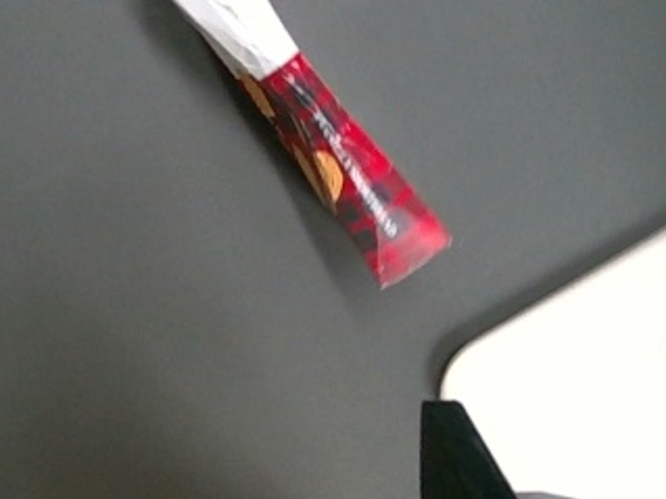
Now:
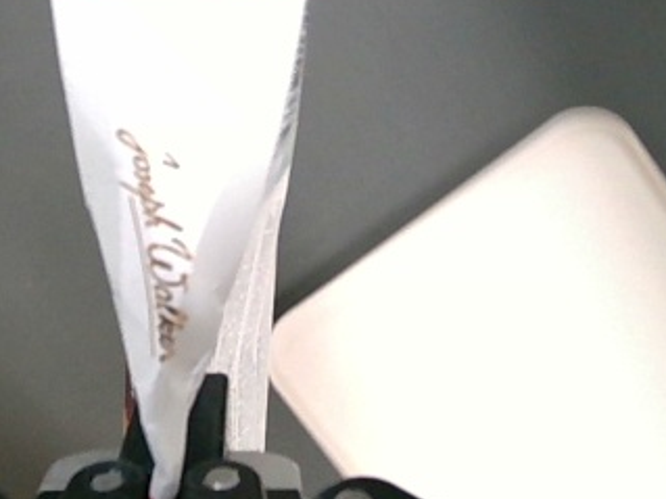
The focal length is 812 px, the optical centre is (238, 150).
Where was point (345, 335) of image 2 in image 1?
[525, 371]
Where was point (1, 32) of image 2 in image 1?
hidden
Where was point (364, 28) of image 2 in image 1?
[588, 67]
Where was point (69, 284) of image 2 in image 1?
[253, 295]
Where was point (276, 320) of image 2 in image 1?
[458, 350]
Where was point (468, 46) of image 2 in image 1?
out of view
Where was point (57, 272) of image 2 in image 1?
[242, 282]
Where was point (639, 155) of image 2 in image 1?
out of view
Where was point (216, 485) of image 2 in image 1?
on the gripper
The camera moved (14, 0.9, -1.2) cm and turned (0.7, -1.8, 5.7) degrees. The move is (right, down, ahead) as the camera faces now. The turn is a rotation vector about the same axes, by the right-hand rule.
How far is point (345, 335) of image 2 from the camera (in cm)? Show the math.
In image 1: (525, 371)
Lens distortion: small
Without the rotation = (525, 371) rotated by (-0.7, 1.8, -5.7) degrees = (576, 353)
Disparity in x = 576 − 345 = 231 px
Pixels from centre = 576 − 238 = 338 px
Depth = (focal length × move right − pixels from centre × move ahead) / disparity = (812 × 14 − 338 × (-1.2)) / 231 = (11368 − (-405.6)) / 231 = 11773.6 / 231 = 51.0 cm
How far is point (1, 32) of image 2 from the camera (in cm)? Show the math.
In image 1: hidden, so can't triangulate
Estimated depth ≈ 48.7 cm
